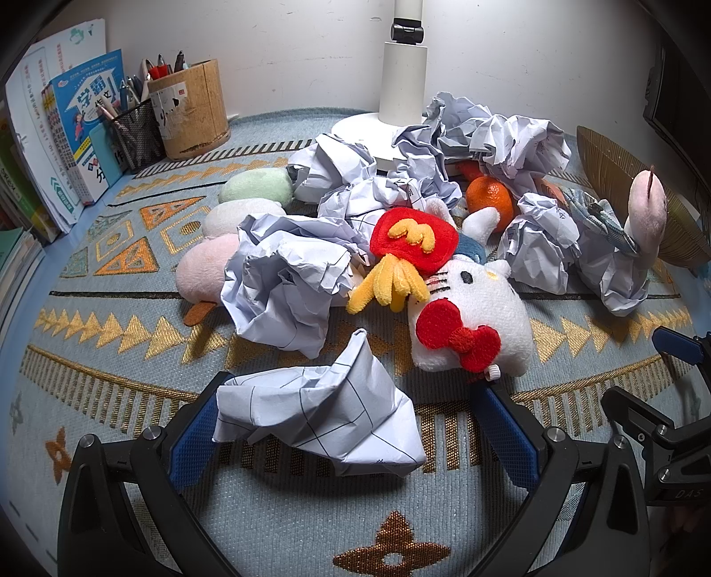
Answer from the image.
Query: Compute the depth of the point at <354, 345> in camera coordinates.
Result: 7.4 cm.
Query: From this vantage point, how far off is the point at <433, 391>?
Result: 11.1 cm.
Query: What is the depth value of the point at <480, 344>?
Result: 8.6 cm.
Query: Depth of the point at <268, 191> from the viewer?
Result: 16.1 cm.
